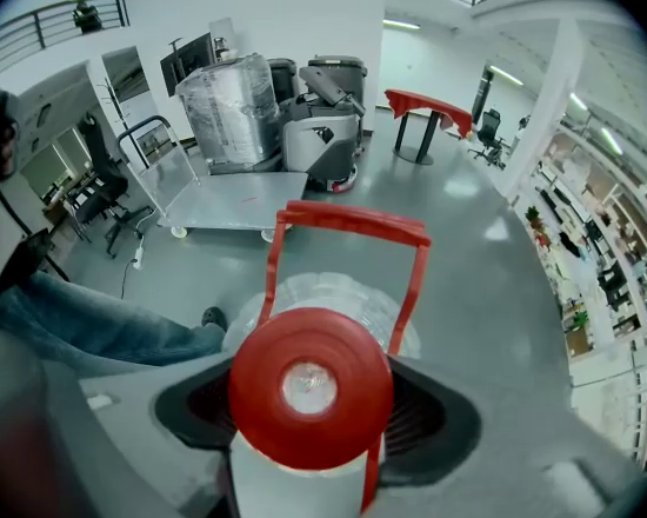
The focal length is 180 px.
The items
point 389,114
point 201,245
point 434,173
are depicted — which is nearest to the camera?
point 201,245

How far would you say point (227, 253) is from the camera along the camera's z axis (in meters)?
1.087

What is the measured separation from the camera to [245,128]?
1.137m

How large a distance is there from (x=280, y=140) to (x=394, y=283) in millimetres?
1320

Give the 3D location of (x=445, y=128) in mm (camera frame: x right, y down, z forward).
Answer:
(1702, -1818, 1920)

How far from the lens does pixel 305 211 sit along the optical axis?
0.111 meters

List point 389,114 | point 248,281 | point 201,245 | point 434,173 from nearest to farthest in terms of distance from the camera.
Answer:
point 248,281, point 201,245, point 434,173, point 389,114

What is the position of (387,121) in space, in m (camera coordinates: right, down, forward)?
(1.362, -2.873, 3.137)

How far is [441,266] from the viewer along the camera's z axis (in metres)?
1.088

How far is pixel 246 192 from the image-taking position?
1183 millimetres

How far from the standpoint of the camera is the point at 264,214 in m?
1.035

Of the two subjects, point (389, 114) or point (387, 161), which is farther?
point (389, 114)

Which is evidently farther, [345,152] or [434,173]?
[434,173]

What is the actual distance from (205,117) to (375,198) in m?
1.559

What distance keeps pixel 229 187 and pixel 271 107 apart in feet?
2.550

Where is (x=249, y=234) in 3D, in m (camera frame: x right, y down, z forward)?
(-0.518, -0.174, 1.185)

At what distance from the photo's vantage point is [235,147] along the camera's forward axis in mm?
1239

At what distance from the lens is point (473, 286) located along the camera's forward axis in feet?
3.310

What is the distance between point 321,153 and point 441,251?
43.98 inches

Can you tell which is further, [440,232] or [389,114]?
[389,114]

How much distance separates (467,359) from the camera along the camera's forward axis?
0.742 meters

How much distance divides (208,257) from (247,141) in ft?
3.152

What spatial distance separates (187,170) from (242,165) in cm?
50.6
